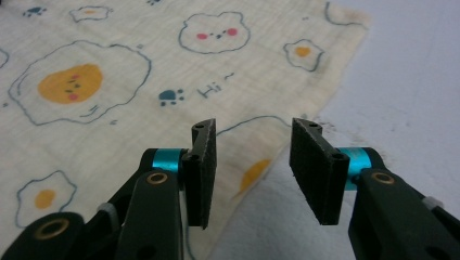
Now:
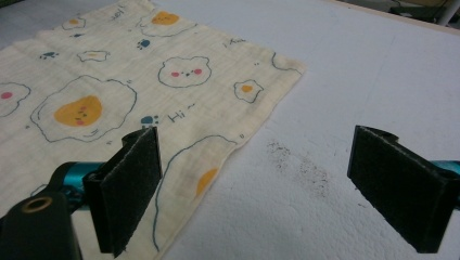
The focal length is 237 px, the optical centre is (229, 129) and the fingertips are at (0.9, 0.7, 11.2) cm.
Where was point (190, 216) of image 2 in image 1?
[230, 216]
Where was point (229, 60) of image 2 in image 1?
[269, 14]
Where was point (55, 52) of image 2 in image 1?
[43, 7]
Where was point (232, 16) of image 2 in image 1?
out of view
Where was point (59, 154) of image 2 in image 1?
[50, 140]
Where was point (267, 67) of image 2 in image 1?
[321, 21]
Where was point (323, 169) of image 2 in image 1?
[381, 150]
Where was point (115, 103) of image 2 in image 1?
[121, 73]
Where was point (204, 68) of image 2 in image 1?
[239, 27]
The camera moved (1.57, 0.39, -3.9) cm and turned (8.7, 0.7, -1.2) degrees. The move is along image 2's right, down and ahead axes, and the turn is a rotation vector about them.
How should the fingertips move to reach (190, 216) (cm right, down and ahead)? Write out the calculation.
Match in image 1: (230, 216)
Lens distortion: small
With the camera's turn undone = (230, 216) rotated by (-8.7, -0.7, 1.2) degrees = (225, 260)
Parallax in y = 260 − 216 = 44 px
Pixels from centre = 260 − 129 = 131 px
Depth = (focal length × move down − pixels from centre × move ahead) ÷ parallax = (237 × 0.39 − 131 × (-3.9)) ÷ 44 = (92.43 − (-510.9)) ÷ 44 = 603.33 ÷ 44 = 13.7 cm
Right of the camera = (x − centre x) × depth ÷ focal length = (190 − 229) × 13.7 ÷ 237 = -2.3 cm
Down from the camera = (y − centre y) × depth ÷ focal length = (216 − 129) × 13.7 ÷ 237 = 5.0 cm
Offset = (right, down, depth) − fingertips = (-2.3, 5.0, 13.7) − (0.9, 0.7, 11.2) = (-3.2, 4.3, 2.5) cm
Between the fingers? no
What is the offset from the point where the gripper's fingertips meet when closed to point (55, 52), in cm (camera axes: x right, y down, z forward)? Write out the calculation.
Match in image 1: (43, 7)
Lens distortion: small
With the camera's turn undone = (43, 7) rotated by (-8.7, -0.7, 1.2) degrees = (52, 45)
Parallax in y = 45 − 52 = -7 px, too small to triangulate
Estimated depth ≈ 25.5 cm
Right of the camera ≈ -19.0 cm
Down from the camera ≈ -8.4 cm
Offset = (right, down, depth) − fingertips = (-19.0, -8.4, 25.5) − (0.9, 0.7, 11.2) = (-19.9, -9.1, 14.3) cm
Between the fingers? no
